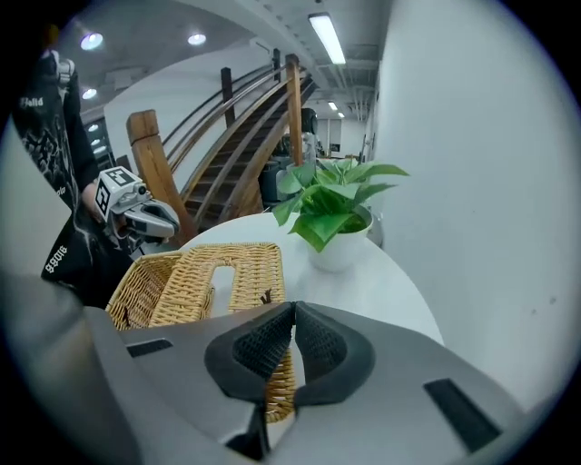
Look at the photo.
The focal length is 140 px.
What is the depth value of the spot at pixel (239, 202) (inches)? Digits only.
56.6
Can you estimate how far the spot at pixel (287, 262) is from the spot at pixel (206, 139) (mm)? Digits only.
3012
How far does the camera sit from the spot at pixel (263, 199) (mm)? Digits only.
1936
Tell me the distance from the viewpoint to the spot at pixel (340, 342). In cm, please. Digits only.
5.3
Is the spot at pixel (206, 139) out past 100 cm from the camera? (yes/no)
Yes.
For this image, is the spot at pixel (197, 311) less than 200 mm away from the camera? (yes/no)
Yes.
